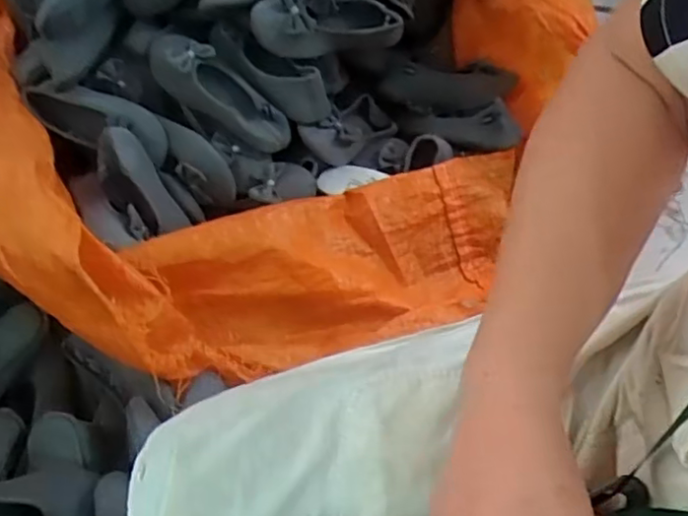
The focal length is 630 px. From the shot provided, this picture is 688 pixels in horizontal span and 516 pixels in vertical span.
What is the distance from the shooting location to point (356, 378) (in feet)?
1.290

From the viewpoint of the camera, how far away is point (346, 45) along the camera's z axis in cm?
101.3

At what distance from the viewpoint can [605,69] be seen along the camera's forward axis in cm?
30.7

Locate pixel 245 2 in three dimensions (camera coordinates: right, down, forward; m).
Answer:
(-0.157, -0.410, 1.005)

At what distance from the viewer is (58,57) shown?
38.52 inches

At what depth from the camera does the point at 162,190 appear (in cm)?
89.5

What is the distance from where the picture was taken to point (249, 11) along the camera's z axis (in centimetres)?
100.2

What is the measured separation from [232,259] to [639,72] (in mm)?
594

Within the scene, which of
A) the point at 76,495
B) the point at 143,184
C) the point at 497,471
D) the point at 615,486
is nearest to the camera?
the point at 497,471

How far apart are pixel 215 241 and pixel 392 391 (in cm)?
49.3

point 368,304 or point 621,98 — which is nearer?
point 621,98

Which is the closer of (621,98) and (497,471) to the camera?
(497,471)

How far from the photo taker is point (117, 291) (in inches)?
30.16

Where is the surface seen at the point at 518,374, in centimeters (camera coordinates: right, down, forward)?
(7.4, 4.9, 26.4)

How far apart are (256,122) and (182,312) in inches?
12.36

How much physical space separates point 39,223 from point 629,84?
0.617 metres

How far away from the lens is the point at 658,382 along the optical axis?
318mm

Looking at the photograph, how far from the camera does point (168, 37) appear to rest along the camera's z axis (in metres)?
0.984

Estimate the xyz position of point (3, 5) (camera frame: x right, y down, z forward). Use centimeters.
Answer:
(-68.3, -50.7, 125.6)

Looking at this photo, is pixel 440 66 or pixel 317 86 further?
pixel 440 66

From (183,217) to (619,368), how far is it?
2.223ft

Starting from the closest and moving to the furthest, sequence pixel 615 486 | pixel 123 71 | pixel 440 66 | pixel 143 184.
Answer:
pixel 615 486
pixel 143 184
pixel 123 71
pixel 440 66

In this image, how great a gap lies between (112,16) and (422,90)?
52.5 cm
